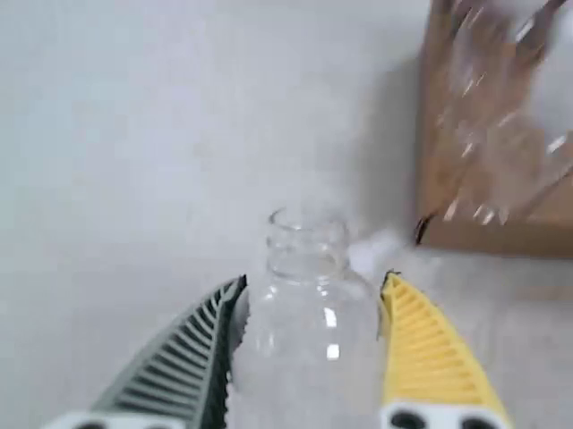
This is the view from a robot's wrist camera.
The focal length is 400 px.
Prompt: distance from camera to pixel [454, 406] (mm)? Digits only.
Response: 74

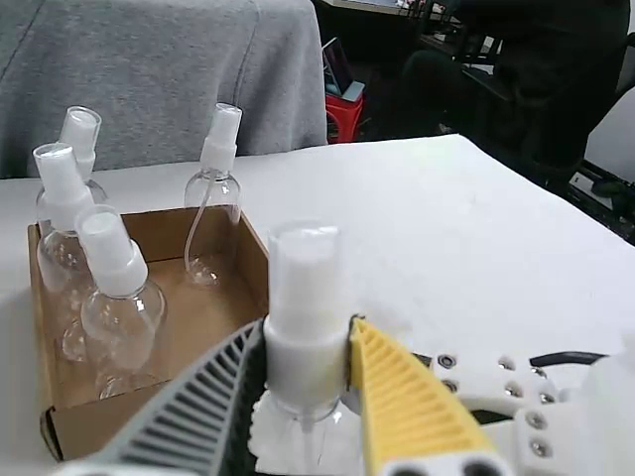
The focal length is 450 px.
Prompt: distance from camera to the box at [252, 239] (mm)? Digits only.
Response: 370

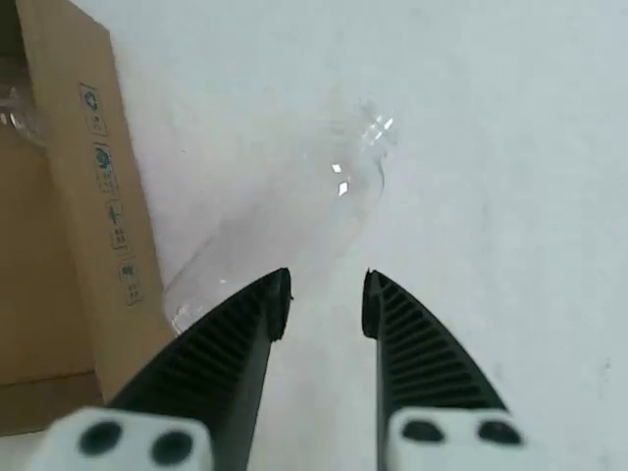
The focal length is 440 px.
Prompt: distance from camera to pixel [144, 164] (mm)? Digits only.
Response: 209

